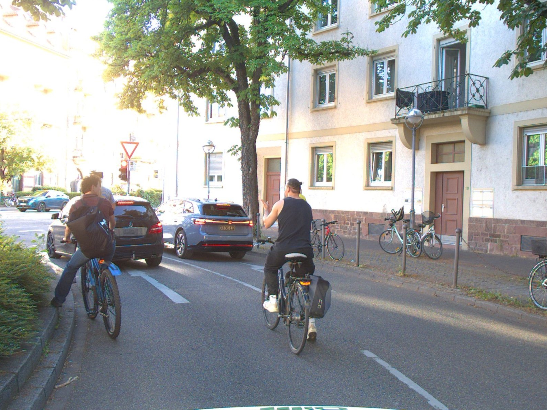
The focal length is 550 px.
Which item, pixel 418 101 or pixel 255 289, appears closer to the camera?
pixel 255 289

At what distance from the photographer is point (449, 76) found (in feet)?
60.2

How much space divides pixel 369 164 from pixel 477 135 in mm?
5062

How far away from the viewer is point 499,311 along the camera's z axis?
8.32 metres

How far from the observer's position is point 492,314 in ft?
26.3

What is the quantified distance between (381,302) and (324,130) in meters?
14.1

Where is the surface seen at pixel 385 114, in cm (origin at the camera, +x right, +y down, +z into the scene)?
(398, -306, 1964)

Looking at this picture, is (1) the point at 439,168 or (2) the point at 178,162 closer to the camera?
(1) the point at 439,168

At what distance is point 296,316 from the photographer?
5713mm

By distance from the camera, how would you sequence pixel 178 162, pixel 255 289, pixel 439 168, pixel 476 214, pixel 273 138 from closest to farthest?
pixel 255 289, pixel 476 214, pixel 439 168, pixel 273 138, pixel 178 162

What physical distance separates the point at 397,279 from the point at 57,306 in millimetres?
6744

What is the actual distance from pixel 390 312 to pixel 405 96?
11501 mm

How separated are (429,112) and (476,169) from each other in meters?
2.15

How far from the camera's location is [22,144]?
47949 millimetres

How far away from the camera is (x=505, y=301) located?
862 cm

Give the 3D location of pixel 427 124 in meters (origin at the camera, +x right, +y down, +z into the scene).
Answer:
(5.03, -2.49, 17.98)

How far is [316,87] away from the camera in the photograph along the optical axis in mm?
22659

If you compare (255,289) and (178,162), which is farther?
(178,162)

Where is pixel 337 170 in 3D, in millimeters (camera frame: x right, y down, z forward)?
(2499, -1288, 21490)

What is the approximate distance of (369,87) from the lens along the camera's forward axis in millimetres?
20327

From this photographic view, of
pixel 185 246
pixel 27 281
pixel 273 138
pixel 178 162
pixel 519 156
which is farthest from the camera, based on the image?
pixel 178 162

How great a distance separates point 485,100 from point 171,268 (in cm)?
1020

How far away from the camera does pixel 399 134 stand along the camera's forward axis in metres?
18.6
